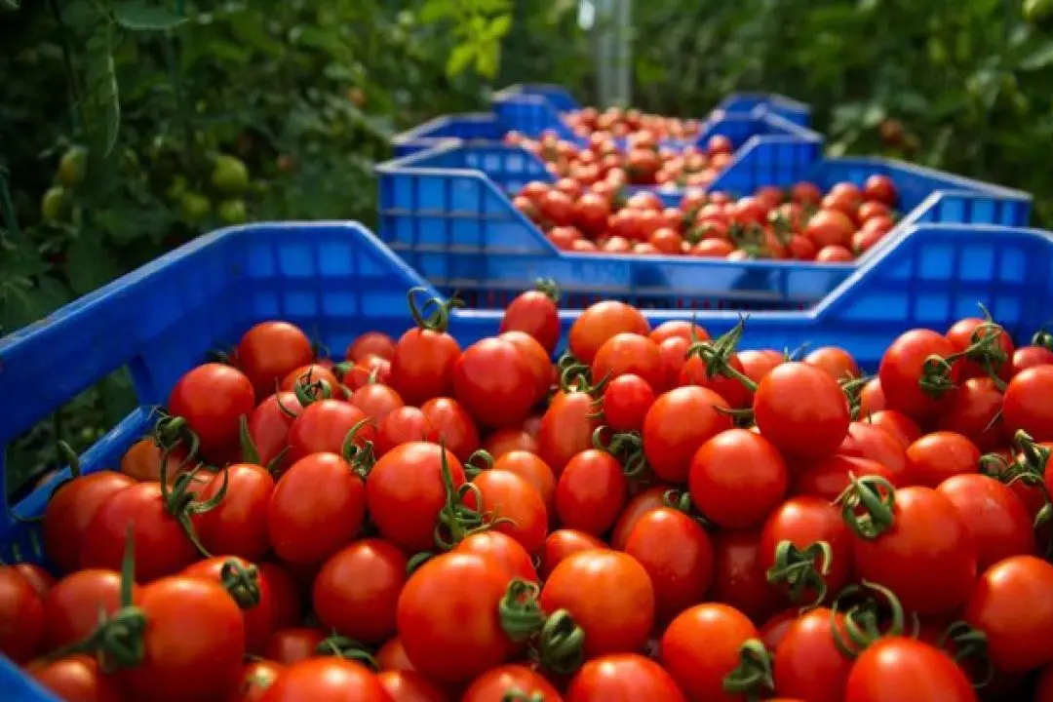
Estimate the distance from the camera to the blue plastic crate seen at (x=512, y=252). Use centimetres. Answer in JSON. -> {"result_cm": 77.9}
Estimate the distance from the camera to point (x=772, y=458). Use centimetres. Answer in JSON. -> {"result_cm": 49.8}
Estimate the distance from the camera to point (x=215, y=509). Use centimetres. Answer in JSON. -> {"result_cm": 49.7}
